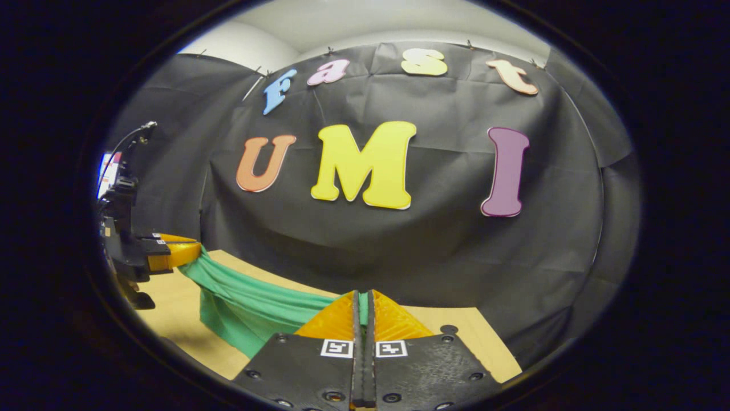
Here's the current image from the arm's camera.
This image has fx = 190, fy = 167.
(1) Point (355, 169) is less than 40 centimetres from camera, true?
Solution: No.
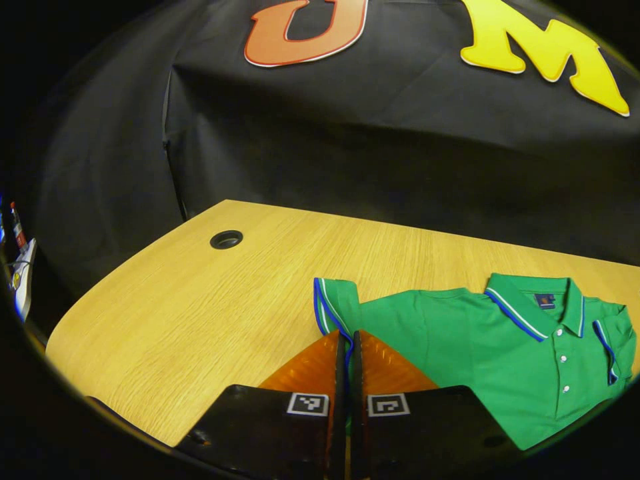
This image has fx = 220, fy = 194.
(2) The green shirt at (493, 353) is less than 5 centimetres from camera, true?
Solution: No.
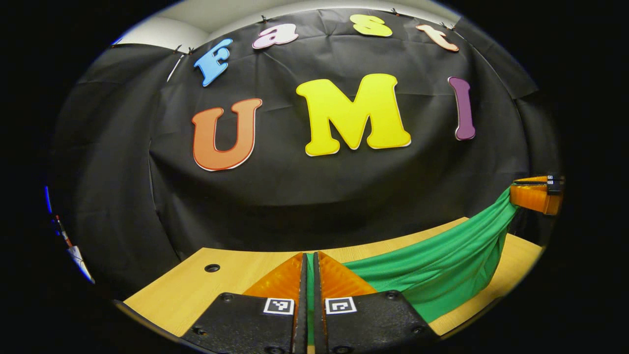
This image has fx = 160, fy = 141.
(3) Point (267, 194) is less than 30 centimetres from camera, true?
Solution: No.
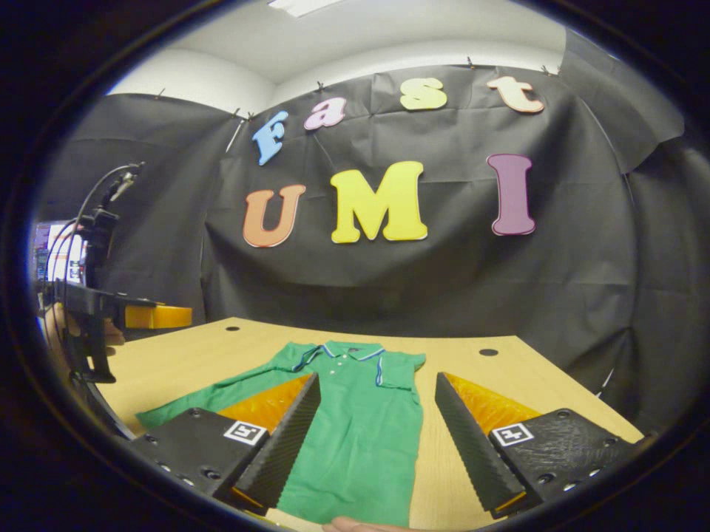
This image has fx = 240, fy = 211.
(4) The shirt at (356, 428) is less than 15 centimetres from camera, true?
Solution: No.
